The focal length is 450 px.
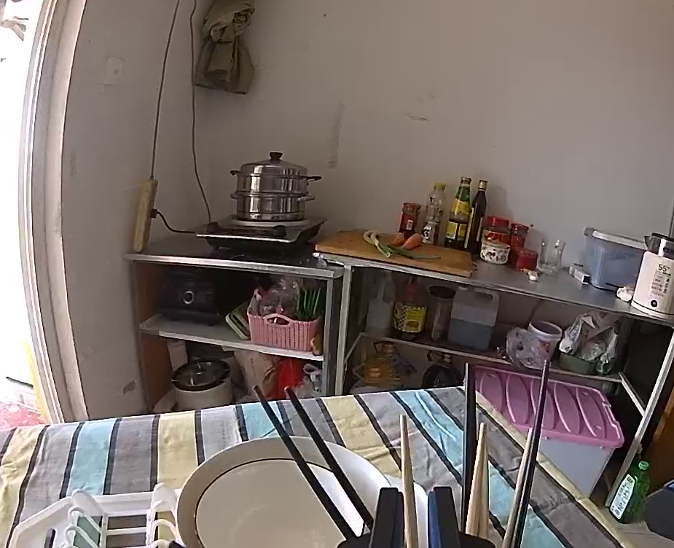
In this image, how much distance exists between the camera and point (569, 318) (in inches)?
59.20

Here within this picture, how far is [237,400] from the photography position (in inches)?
64.06

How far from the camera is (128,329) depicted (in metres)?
1.442

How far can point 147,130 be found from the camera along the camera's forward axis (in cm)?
135.6

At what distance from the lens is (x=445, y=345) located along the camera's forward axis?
1.526m

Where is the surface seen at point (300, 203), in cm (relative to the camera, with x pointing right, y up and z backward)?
(-12.3, 23.4, -147.1)

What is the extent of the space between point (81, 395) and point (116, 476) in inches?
41.08

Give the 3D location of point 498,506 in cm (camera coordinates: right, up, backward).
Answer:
(15.3, -22.2, -36.9)

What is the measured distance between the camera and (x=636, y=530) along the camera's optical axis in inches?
43.06

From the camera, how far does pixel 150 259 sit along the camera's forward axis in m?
1.358

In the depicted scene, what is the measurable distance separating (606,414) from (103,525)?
4.825ft

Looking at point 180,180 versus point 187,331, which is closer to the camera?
point 187,331

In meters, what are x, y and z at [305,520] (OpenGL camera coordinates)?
(-0.028, -0.172, -0.284)

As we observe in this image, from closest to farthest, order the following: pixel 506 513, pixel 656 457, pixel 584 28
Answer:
pixel 506 513 → pixel 656 457 → pixel 584 28

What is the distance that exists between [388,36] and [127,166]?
1.003 meters

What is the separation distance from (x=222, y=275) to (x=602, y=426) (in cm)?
134.9

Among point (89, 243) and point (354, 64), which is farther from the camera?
point (354, 64)

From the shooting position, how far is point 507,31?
1.403 metres

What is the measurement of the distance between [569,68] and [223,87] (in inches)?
50.09

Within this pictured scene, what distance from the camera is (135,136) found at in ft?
4.306

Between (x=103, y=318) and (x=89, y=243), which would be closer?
(x=89, y=243)

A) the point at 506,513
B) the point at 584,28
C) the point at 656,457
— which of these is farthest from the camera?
the point at 584,28

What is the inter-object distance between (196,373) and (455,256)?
3.279 feet
